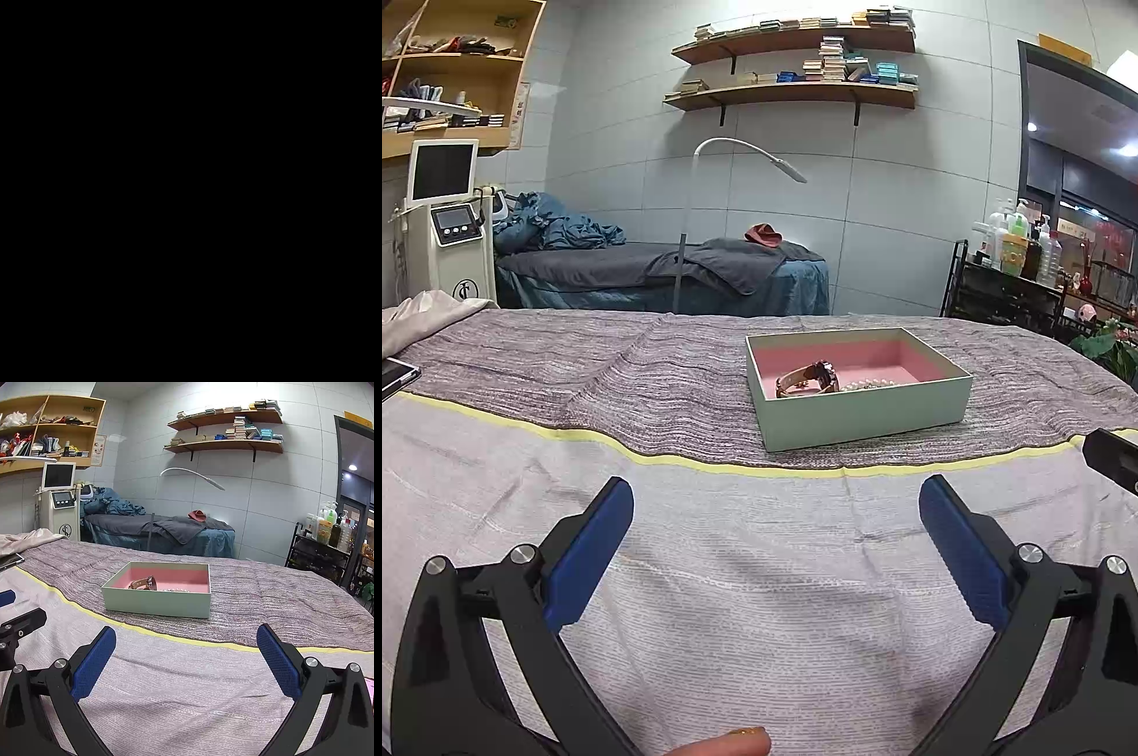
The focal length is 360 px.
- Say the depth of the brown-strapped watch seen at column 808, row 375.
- 37.6 cm or so.
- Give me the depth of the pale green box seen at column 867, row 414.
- Approximately 28.4 cm.
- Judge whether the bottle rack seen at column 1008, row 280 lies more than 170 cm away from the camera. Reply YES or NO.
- NO
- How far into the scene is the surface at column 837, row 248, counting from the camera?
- I'd estimate 147.0 cm.
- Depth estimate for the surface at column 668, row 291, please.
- That's 103.1 cm.
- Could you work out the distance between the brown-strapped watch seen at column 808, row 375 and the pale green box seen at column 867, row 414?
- About 10.4 cm.
